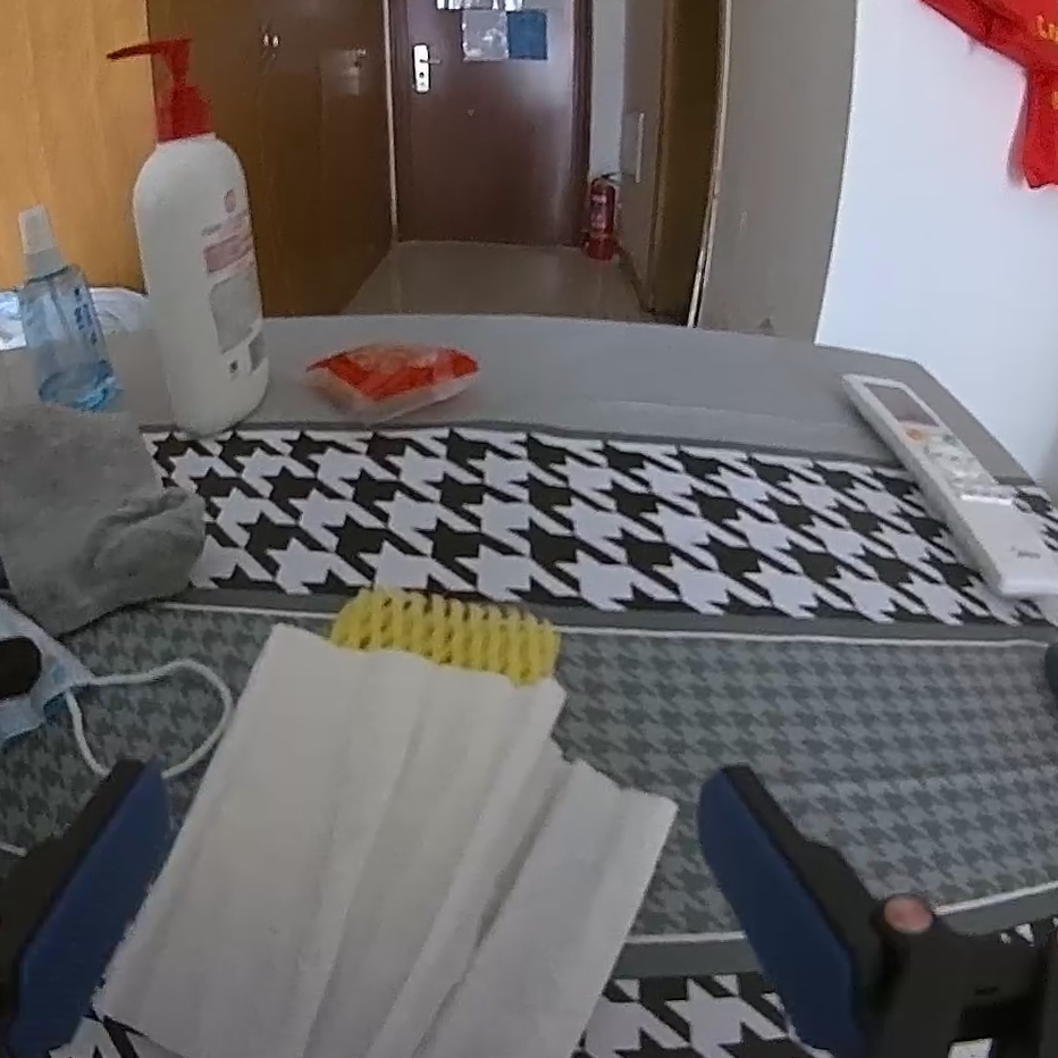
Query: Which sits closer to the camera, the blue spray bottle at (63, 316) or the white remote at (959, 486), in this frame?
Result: white remote
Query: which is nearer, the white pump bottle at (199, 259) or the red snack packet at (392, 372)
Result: white pump bottle
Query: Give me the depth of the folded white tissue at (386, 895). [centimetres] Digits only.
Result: 13.9
